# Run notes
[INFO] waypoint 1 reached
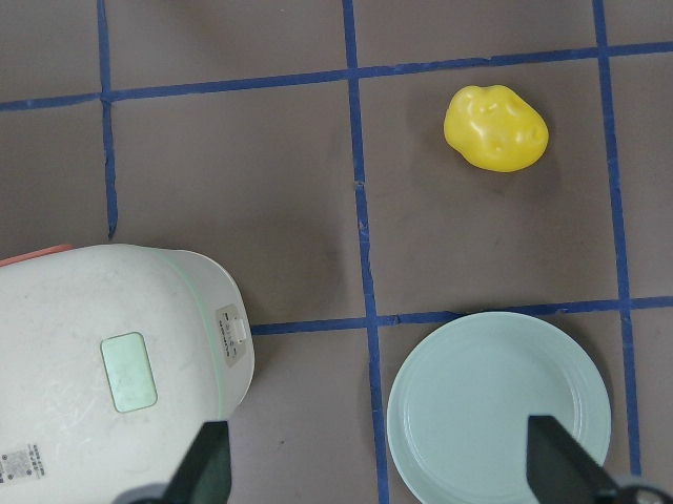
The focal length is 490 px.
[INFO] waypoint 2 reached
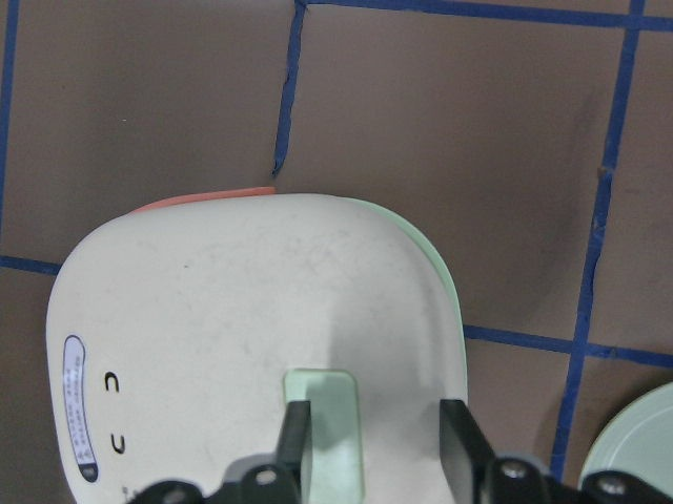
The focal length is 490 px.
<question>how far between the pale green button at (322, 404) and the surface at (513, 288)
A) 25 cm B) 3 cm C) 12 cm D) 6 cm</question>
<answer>A</answer>
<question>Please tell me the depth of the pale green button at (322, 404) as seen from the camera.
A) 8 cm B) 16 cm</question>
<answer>B</answer>
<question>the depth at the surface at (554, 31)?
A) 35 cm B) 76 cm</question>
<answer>A</answer>
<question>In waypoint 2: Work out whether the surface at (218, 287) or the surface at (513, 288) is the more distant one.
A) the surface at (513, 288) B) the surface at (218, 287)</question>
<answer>A</answer>
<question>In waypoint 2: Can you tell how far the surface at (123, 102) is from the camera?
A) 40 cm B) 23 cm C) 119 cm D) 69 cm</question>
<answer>A</answer>
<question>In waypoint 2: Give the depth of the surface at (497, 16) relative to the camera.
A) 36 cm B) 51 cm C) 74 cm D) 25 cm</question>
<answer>A</answer>
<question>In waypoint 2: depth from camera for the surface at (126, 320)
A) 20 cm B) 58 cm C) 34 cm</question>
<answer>A</answer>
